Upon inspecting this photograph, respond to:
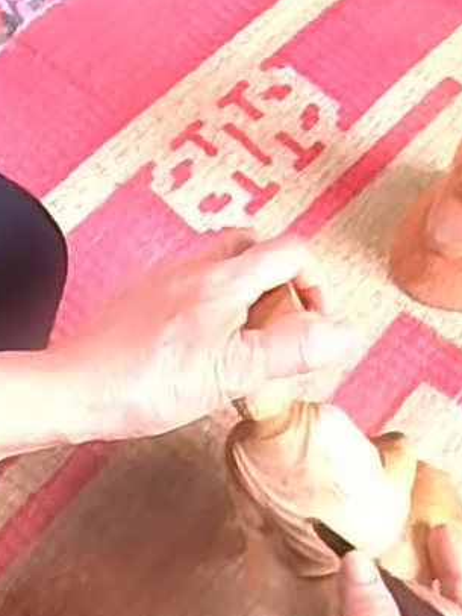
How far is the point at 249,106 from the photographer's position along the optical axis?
673 millimetres

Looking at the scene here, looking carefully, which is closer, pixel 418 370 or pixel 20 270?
pixel 20 270

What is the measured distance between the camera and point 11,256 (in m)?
0.52

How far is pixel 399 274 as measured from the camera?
62.4 cm

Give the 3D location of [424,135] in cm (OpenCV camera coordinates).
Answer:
(13.7, -12.2, 67.8)

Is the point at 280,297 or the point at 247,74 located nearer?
the point at 280,297

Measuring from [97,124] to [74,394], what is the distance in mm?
340

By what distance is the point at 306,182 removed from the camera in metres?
0.66

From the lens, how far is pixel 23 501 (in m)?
0.58

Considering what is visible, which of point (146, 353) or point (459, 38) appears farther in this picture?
point (459, 38)

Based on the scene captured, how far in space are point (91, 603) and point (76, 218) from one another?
239 mm

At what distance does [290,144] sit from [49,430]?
0.35 meters

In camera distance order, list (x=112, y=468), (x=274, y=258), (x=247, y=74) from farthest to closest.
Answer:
(x=247, y=74) > (x=112, y=468) > (x=274, y=258)

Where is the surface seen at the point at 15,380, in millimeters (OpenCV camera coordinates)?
(-81, 27, 372)

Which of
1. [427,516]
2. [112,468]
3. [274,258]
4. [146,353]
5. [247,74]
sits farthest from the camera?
[247,74]

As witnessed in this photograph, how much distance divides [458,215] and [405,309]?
70mm

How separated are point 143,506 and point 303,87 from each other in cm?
30.9

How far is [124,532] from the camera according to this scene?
1.861ft

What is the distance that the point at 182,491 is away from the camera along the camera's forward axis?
1.891 feet

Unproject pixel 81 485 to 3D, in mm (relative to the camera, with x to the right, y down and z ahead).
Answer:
(-87, 102, 582)

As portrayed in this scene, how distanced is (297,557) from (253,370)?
13.5 cm

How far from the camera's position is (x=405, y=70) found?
696 mm

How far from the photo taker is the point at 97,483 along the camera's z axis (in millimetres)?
580
